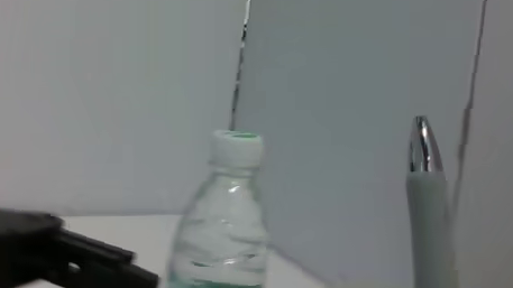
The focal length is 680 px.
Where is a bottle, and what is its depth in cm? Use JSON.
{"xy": [221, 251], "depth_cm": 38.8}
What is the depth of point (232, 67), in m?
0.889
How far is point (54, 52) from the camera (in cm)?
77.6
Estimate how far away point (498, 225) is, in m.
0.531
